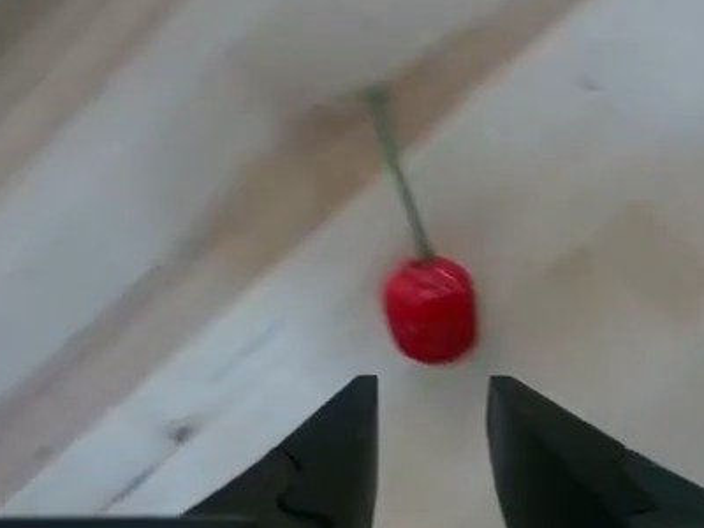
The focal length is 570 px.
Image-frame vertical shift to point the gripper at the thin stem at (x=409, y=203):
Up
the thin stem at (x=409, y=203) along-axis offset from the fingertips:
42 mm
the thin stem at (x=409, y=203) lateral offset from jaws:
Left 6 mm
